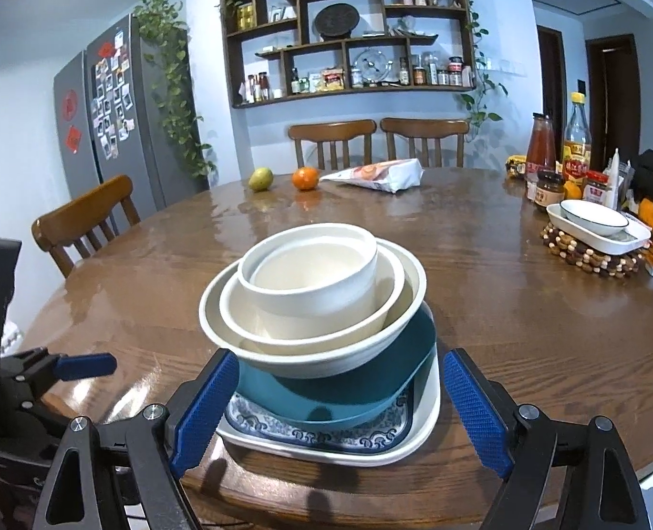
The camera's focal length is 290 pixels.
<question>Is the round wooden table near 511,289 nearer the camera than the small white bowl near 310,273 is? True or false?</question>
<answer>False</answer>
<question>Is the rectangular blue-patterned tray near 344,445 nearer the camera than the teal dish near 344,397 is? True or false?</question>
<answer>True</answer>
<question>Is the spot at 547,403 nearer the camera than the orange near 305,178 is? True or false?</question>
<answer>True</answer>
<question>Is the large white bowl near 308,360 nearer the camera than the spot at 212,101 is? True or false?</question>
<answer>True</answer>
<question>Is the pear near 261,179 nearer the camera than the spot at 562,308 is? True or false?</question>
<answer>False</answer>
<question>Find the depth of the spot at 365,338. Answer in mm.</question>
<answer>137 mm</answer>
